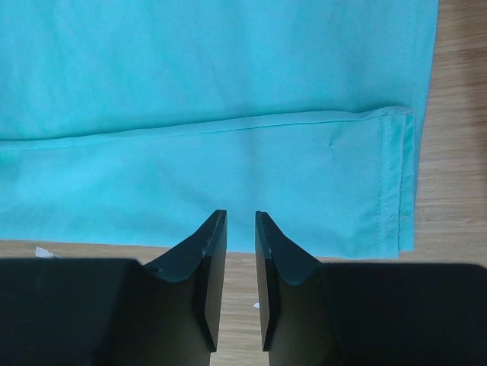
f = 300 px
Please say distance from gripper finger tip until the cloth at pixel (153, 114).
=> Estimated at 14.7 centimetres.
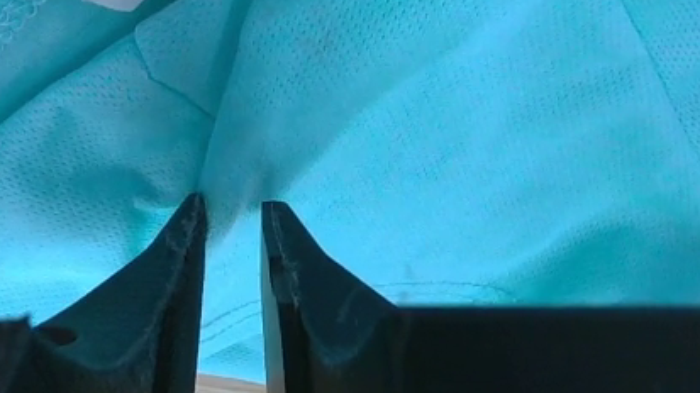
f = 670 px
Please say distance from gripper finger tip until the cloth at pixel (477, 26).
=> Estimated at 6.4 centimetres.
